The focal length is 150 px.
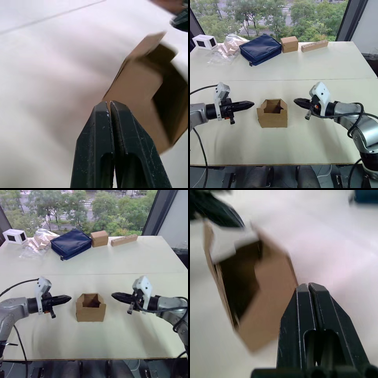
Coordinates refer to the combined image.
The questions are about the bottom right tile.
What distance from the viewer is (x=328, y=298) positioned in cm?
7.0

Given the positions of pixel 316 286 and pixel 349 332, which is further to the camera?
pixel 316 286

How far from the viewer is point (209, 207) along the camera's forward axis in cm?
19.8

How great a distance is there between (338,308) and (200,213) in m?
0.22

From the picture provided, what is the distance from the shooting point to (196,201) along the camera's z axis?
0.651 feet

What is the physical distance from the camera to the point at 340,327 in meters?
0.06

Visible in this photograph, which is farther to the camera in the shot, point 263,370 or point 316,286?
point 316,286

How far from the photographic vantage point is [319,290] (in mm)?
75

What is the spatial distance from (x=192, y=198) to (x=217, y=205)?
0.101 ft

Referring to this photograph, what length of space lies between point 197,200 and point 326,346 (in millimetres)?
228

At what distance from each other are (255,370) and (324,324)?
0.03m

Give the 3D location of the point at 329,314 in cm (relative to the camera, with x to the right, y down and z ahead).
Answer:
(1.9, 1.3, 6.3)

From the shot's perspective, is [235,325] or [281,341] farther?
[235,325]

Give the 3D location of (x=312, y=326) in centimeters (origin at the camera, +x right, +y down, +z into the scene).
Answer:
(1.1, 1.7, 6.0)

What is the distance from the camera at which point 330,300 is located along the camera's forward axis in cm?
6.9

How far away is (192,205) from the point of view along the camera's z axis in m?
0.20

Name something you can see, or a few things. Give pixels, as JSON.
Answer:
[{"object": "box", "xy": [254, 292]}]

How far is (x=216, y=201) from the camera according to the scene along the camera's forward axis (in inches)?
7.99
